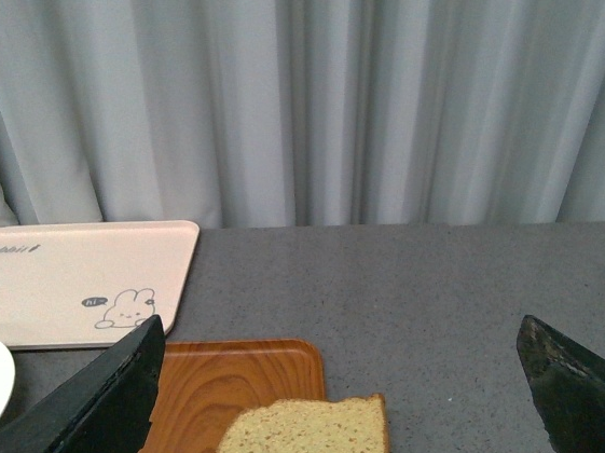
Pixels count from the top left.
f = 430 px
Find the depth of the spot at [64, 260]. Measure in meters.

0.623

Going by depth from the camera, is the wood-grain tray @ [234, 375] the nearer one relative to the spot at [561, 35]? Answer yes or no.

Yes.

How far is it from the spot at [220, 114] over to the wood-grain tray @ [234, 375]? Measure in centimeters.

37.6

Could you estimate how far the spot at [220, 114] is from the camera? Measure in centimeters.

63.4

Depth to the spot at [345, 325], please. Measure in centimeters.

51.2

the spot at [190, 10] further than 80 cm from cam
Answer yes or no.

No.

